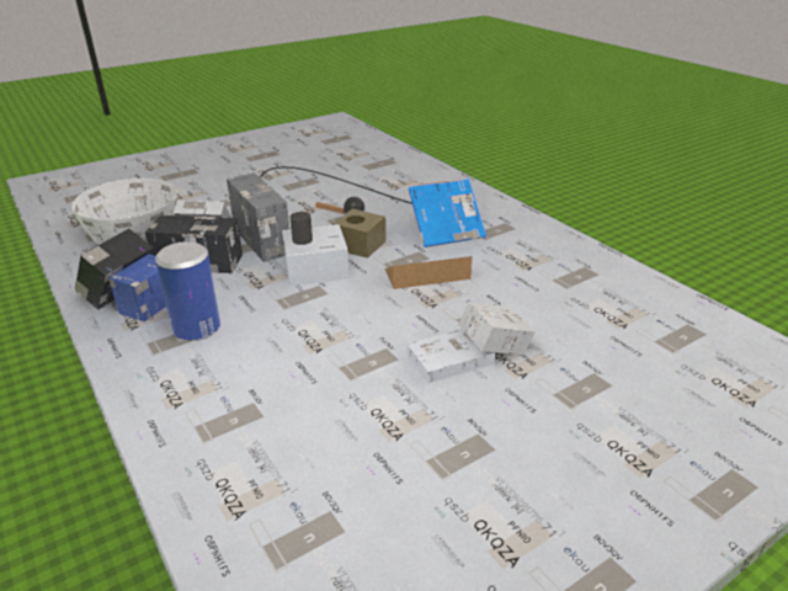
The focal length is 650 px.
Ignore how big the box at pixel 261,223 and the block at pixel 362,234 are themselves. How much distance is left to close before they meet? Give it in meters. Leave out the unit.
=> 0.070
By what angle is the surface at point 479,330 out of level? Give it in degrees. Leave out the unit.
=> 68
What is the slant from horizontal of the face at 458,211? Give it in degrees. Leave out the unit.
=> 40
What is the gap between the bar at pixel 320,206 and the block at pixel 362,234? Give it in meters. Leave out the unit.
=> 0.082
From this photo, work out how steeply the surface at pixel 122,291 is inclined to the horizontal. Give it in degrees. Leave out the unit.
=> 90
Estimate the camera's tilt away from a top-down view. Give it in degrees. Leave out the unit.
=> 57
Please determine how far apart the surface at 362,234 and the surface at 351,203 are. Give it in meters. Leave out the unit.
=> 0.140
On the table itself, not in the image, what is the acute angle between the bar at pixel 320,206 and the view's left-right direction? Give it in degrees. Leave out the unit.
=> 29
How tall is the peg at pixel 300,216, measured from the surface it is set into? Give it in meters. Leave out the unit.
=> 0.042
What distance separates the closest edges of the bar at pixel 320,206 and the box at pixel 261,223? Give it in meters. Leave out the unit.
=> 0.111
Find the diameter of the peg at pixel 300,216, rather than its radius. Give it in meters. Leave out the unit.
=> 0.032
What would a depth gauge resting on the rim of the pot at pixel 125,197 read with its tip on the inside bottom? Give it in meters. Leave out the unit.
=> 0.067
